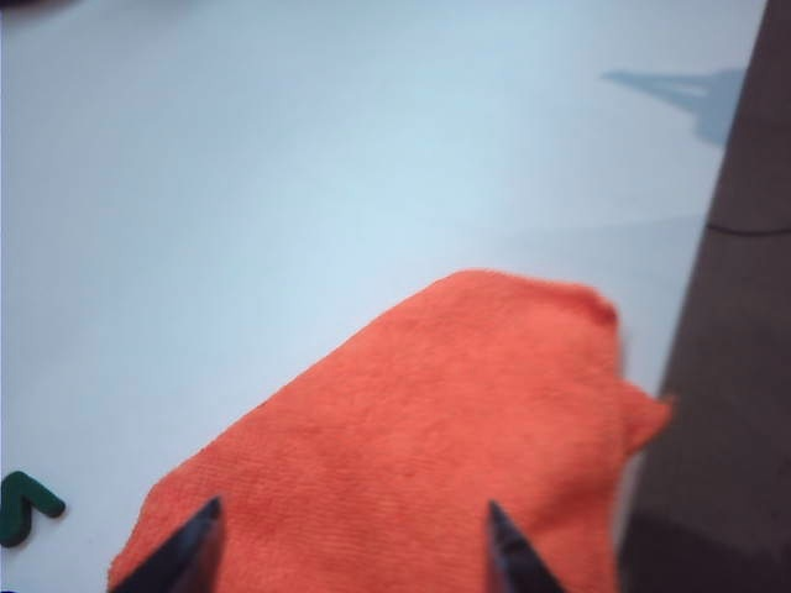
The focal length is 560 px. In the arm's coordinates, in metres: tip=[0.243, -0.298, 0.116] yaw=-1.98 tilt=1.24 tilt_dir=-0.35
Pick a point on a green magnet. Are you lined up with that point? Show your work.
Green magnet: at (25, 507)
Going straight down, the gripper lands: below the image
Gap right in the image ≈ -0.132 m
Gap up in the image ≈ 0.035 m
Image right, in the arm's axes = (cos(yaw), sin(yaw)) = (cos(-1.98), sin(-1.98)) = (-0.398, -0.917)
Image up, in the arm's axes = (-sin(yaw), cos(yaw)) = (0.917, -0.398)
Move = gap right · image right + gap up · image up = -0.132 · (-0.398, -0.917) + 0.035 · (0.917, -0.398) = (0.085, 0.107) m
New position = tip + move = (0.243, -0.298) + (0.085, 0.107) = (0.328, -0.191) m
Length of the move = √(0.085² + 0.107²) = 0.137 m
Lined up (within 0.02 m)? 0.137 ≥ 0.02, so no
